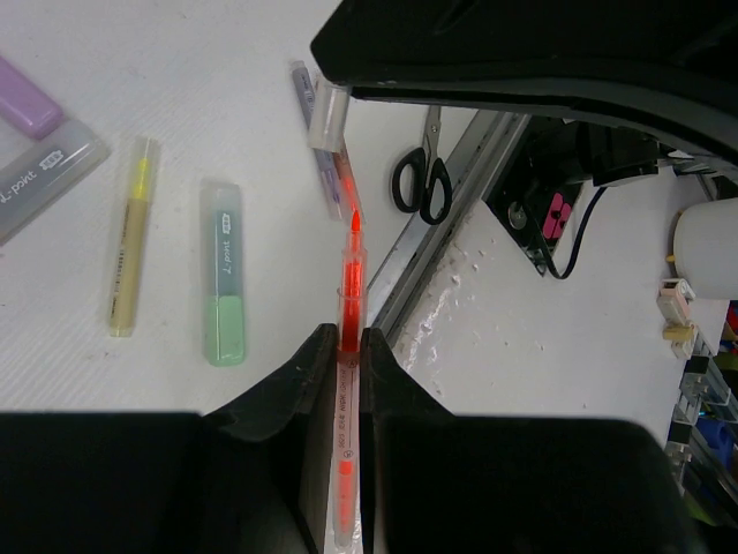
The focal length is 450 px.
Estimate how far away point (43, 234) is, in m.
0.24
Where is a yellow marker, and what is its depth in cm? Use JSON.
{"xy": [144, 149], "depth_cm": 26.8}
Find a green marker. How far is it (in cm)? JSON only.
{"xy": [221, 199], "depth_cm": 29.2}
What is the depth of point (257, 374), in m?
0.31
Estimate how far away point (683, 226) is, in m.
0.67
